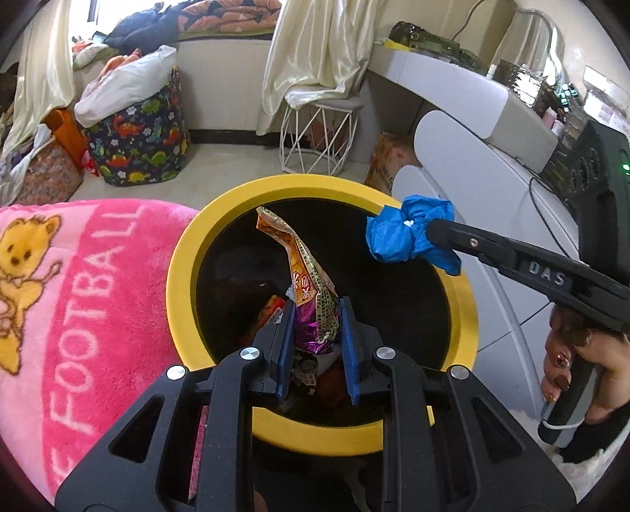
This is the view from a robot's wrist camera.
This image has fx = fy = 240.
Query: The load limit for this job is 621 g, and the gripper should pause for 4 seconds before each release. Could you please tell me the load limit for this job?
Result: 621 g
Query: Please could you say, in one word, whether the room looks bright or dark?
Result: Bright
Query: The scrunched blue disposable glove at pixel (406, 232) is how far from the camera? [millimetres]
Result: 165 mm.
Query: How far off is the surface at (187, 290) from whoever took this picture? [millimetres]
Result: 150 mm.
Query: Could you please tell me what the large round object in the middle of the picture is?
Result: a waste bin
Query: What's the depth of the round yellow-rimmed black bin at pixel (185, 252) in this frame? [millimetres]
Result: 167 mm.
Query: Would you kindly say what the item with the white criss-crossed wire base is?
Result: a stool
